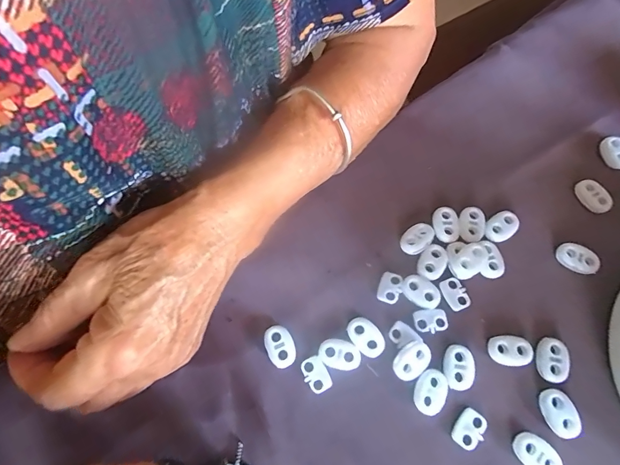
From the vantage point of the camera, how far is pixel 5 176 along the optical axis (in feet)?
0.459

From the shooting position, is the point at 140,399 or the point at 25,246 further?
the point at 140,399

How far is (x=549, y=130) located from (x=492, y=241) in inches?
3.88

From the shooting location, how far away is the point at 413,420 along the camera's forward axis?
200mm

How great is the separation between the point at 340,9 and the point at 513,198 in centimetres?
15.8

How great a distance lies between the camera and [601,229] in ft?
0.780

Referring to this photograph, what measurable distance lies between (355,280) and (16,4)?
0.190 m

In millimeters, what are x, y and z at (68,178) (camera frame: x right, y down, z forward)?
(-100, -22, 154)

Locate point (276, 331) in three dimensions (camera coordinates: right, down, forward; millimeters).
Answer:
(-19, 56, 214)

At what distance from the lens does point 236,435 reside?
0.197 metres

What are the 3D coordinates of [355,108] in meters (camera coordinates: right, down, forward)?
(0.026, -0.072, 0.222)

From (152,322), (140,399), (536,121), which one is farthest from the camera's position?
(536,121)

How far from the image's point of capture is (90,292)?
0.169 metres

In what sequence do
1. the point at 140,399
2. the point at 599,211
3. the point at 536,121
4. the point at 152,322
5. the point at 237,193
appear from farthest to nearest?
the point at 536,121 > the point at 599,211 > the point at 140,399 > the point at 237,193 > the point at 152,322

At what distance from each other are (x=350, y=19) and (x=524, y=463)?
0.837ft

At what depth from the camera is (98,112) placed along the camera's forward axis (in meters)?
0.154

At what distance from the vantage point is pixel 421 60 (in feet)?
0.846

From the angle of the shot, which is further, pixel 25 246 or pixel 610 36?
pixel 610 36

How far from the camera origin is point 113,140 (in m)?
0.167

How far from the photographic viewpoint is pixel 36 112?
13.4 centimetres

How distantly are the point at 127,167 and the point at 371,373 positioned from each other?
0.540 feet

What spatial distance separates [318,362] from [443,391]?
6.7cm

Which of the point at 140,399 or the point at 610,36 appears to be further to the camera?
the point at 610,36
